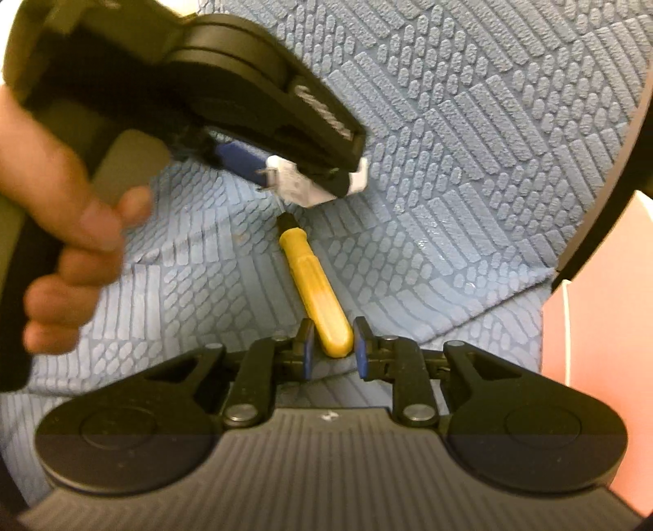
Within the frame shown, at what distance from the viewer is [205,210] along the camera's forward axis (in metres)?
0.19

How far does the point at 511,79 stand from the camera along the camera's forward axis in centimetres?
11.6

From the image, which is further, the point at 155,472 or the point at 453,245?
the point at 453,245

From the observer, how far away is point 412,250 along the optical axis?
0.17 m

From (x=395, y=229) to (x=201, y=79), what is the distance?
0.14 m

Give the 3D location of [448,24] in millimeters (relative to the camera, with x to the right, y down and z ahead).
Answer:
(59, -125, 112)

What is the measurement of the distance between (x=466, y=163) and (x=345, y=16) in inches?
4.36

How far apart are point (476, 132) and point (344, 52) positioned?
0.289 feet

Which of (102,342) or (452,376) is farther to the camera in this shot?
(102,342)

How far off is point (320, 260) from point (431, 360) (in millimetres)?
93

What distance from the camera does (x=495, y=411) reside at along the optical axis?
0.177ft

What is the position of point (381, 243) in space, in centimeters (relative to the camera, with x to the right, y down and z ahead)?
(2.7, -1.3, 17.4)

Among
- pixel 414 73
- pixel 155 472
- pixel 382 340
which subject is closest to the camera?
pixel 155 472

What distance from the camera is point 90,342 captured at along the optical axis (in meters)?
0.12

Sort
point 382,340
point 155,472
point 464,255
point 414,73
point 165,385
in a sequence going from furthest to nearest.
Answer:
point 464,255 > point 414,73 > point 382,340 > point 165,385 > point 155,472

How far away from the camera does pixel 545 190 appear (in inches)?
5.42

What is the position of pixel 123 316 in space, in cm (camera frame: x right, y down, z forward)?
(-11.3, 2.8, 13.2)

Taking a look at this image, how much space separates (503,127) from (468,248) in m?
0.07

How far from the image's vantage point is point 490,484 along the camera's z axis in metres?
0.04

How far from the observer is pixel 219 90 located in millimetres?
69

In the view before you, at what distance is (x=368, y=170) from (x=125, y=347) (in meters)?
0.17

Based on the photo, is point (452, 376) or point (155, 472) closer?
point (155, 472)

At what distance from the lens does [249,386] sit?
0.07m
